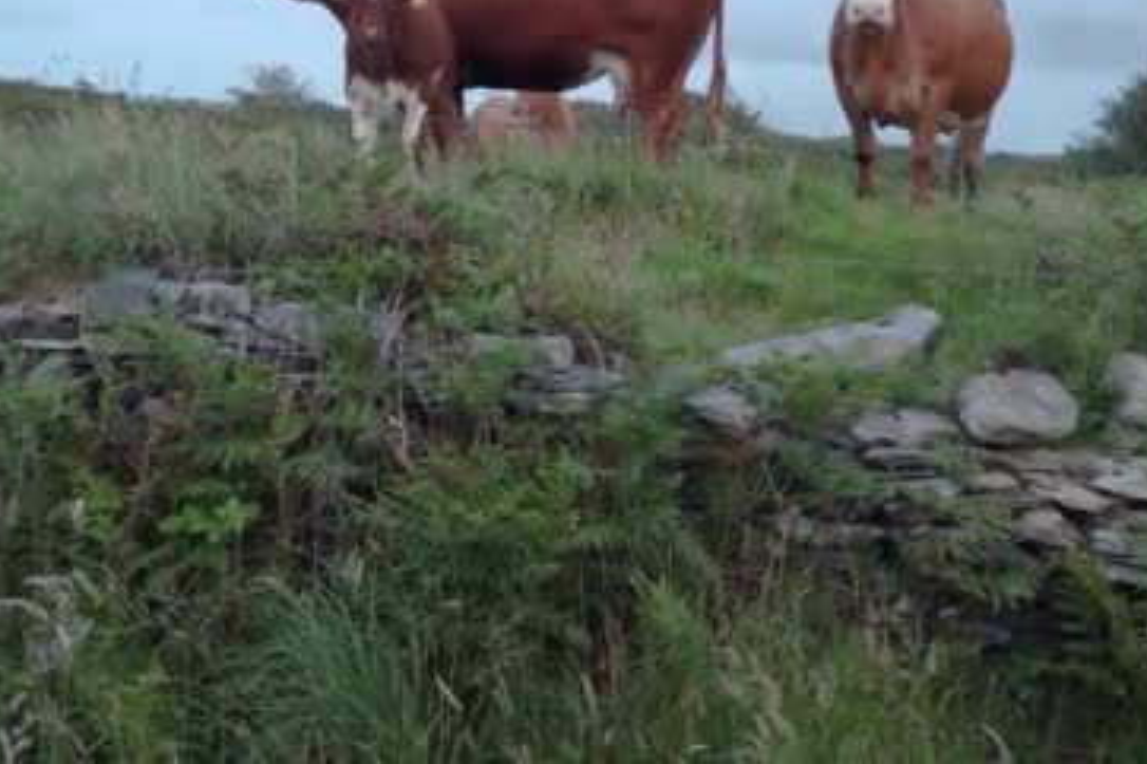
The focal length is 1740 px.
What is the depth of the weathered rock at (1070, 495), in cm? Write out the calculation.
Endpoints: (1028, 476), (1105, 513)
Physical size ≈ 26.5 cm
Apparent size = √((1105 - 1028)² + (513 - 476)²) = 85 px
Depth = focal length · physical size / apparent size = 1740 · 26.5 / 85 = 542.5 cm
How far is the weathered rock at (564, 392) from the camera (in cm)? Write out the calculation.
Endpoints: (510, 403), (622, 380)
Physical size ≈ 37.5 cm
Apparent size = √((622 - 510)² + (403 - 380)²) = 114 px
Depth = focal length · physical size / apparent size = 1740 · 37.5 / 114 = 572.4 cm
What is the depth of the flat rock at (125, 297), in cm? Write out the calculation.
Endpoints: (80, 299), (159, 281)
Physical size ≈ 28.6 cm
Apparent size = √((159 - 80)² + (299 - 281)²) = 81 px
Depth = focal length · physical size / apparent size = 1740 · 28.6 / 81 = 614.4 cm
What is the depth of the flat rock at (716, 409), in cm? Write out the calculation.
Endpoints: (689, 394), (757, 428)
Physical size ≈ 24.6 cm
Apparent size = √((757 - 689)² + (428 - 394)²) = 76 px
Depth = focal length · physical size / apparent size = 1740 · 24.6 / 76 = 563.2 cm
